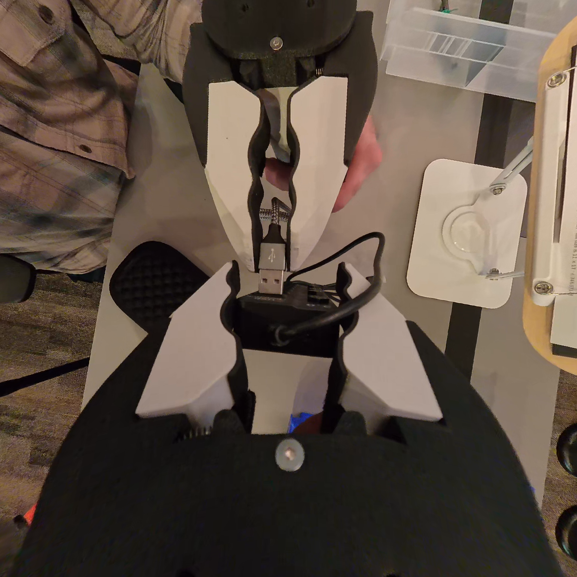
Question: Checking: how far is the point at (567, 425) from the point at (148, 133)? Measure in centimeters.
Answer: 188.9 cm

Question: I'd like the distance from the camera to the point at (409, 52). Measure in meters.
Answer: 0.357 m

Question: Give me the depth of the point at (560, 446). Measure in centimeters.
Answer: 109.1 cm

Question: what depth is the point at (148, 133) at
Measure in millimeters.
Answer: 404 mm

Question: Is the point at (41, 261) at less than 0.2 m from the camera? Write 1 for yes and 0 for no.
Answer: 0

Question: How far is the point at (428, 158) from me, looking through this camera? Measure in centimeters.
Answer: 40.0 cm

